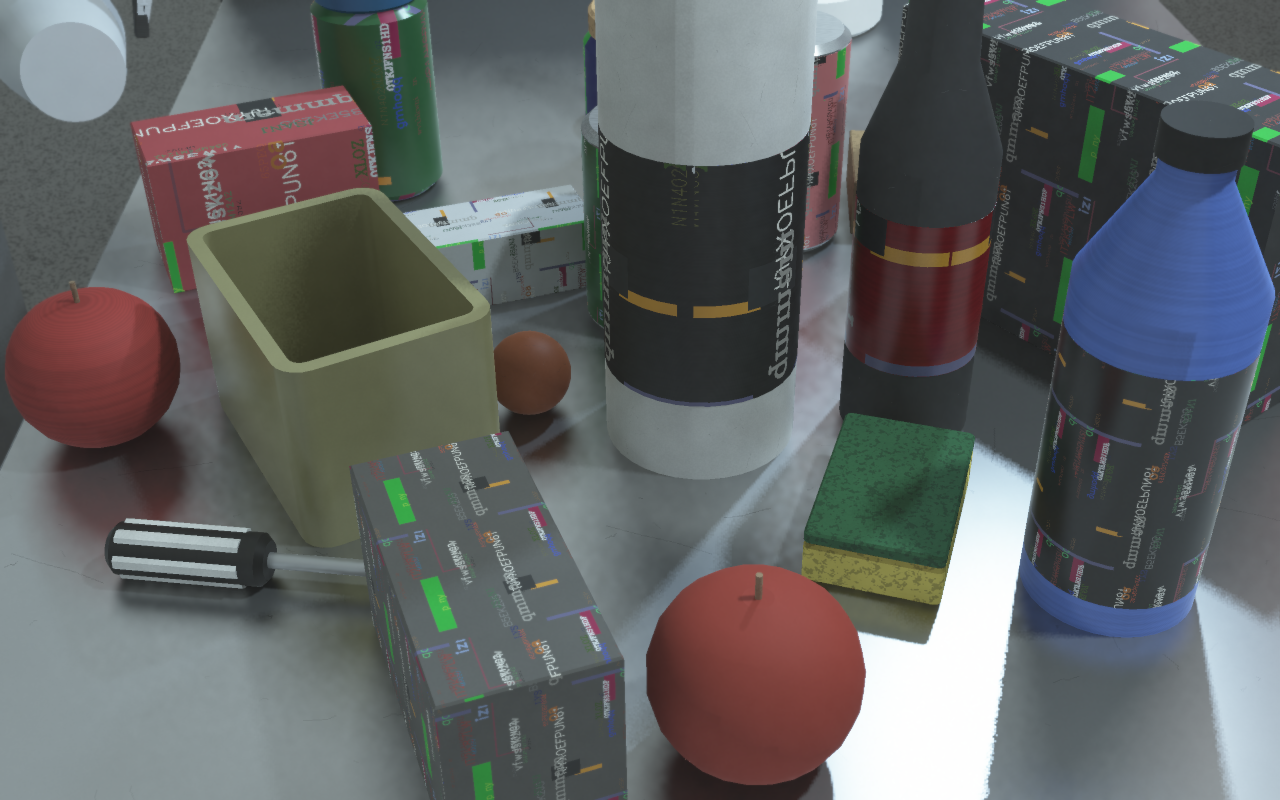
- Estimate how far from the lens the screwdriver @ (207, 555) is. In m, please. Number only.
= 0.606
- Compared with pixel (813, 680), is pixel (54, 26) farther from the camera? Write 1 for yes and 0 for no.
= 1
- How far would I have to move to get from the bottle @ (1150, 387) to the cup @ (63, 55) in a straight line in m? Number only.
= 0.620
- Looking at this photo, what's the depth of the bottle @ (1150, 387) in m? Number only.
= 0.524
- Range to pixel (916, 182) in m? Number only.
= 0.617
